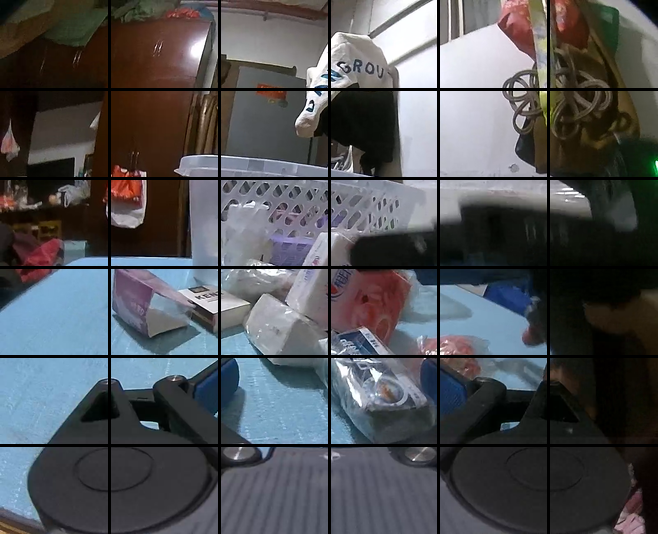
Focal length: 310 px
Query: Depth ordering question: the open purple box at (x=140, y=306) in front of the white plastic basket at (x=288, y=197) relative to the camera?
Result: yes
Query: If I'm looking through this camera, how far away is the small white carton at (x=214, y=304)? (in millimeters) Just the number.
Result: 218
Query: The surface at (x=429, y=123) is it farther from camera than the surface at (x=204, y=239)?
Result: yes
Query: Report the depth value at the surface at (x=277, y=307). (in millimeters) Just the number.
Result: 190
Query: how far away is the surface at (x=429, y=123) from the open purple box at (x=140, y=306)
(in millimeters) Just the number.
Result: 1277
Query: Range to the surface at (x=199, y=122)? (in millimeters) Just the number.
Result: 2209
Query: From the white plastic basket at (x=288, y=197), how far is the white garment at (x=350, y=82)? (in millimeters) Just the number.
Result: 1149
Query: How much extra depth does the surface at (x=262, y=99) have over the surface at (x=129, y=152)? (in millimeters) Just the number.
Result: 493
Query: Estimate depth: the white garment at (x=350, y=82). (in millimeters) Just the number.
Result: 1094
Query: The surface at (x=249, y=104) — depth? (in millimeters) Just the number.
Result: 2271
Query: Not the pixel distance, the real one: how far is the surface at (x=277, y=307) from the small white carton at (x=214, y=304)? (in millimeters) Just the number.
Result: 60
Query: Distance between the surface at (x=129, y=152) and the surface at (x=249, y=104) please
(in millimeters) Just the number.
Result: 1110
